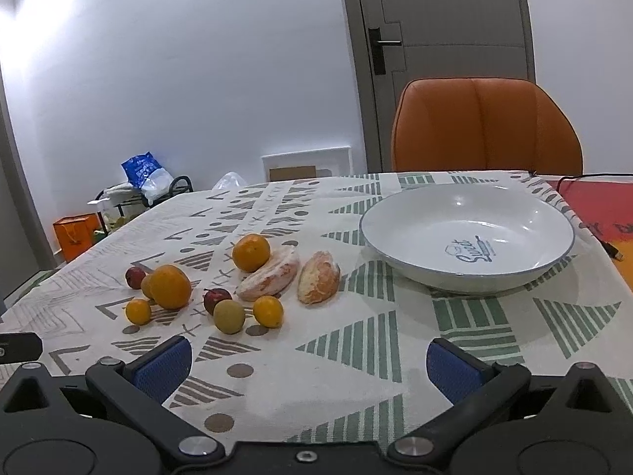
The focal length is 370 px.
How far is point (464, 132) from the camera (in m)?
0.770
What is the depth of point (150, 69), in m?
1.769
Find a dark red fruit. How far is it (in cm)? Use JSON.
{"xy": [212, 296], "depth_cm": 30.7}
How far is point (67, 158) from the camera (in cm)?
214.9
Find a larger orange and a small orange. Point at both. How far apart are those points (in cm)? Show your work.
Larger orange: at (168, 285), depth ≈ 31.9 cm
Small orange: at (251, 252), depth ≈ 36.4 cm
Gap across the image ≈ 7.6 cm
Depth gap = 36.4 − 31.9 = 4.5 cm
Total distance = √(gap across the image² + depth gap²) = √(7.6² + 4.5²) = 8.8 cm
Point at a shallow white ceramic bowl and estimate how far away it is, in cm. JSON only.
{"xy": [462, 238], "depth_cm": 35.6}
